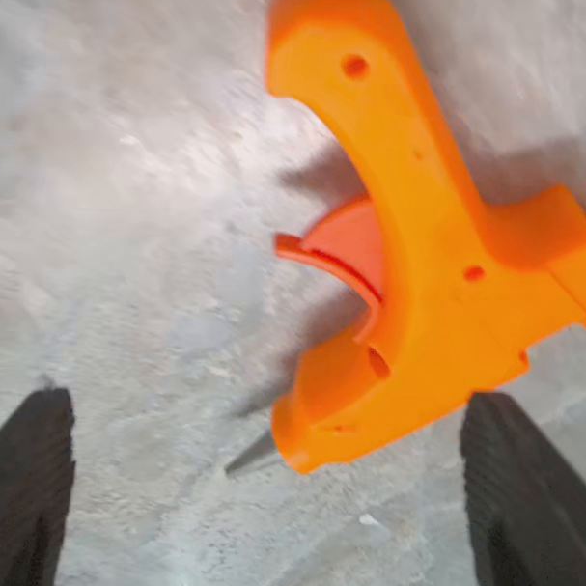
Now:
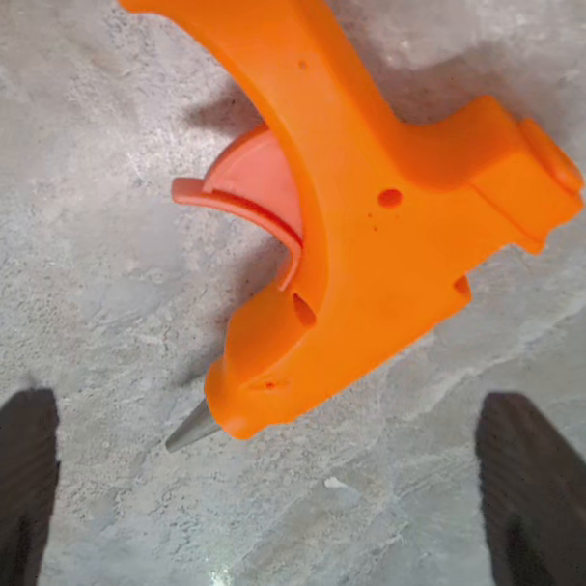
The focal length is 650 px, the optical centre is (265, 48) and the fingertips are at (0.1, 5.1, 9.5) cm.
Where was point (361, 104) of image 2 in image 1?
[462, 192]
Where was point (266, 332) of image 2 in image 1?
[339, 379]
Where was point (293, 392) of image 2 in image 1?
[357, 436]
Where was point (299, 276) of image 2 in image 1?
[376, 332]
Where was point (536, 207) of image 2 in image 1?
out of view
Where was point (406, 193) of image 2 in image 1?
[489, 271]
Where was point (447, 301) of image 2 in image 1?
[509, 368]
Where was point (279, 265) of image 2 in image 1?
[353, 318]
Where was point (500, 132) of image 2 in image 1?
[575, 223]
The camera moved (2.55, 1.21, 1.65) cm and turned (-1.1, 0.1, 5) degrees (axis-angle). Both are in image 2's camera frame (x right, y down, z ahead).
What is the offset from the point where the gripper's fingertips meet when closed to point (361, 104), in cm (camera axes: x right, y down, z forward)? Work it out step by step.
In image 1: (462, 192)
Lens distortion: small
With the camera's turn undone = (462, 192) rotated by (1.1, -0.1, -5) degrees = (471, 161)
Shift in x = 471 - 361 = 110 px
Pixels from centre = 471 - 265 = 206 px
Depth = (focal length * move right - pixels from centre * move ahead) / shift = (650 * 2.55 - 206 * 1.65) / 110 = (1657.5 - 339.9) / 110 = 1317.6 / 110 = 12.0 cm
Right of the camera = (x - centre x) * depth / focal length = (361 - 265) * 12.0 / 650 = 1.8 cm
Down from the camera = (y - centre y) * depth / focal length = (104 - 48) * 12.0 / 650 = 1.0 cm
Offset = (right, down, depth) - fingertips = (1.8, 1.0, 12.0) - (0.1, 5.1, 9.5) = (1.7, -4.1, 2.5) cm
Between the fingers? no
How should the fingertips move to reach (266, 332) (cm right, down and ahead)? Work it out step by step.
In image 1: (339, 379)
Lens distortion: small
With the camera's turn undone = (339, 379) rotated by (1.1, -0.1, -5) degrees = (365, 356)
Shift in x = 365 - 266 = 99 px
Pixels from centre = 365 - 265 = 100 px
Depth = (focal length * move right - pixels from centre * move ahead) / shift = (650 * 2.55 - 100 * 1.65) / 99 = (1657.5 - 165) / 99 = 1492.5 / 99 = 15.1 cm
Right of the camera: about 0.0 cm
Down from the camera: about 6.2 cm
Offset = (right, down, depth) - fingertips = (0.0, 6.2, 15.1) - (0.1, 5.1, 9.5) = (-0.1, 1.1, 5.6) cm
Between the fingers? no
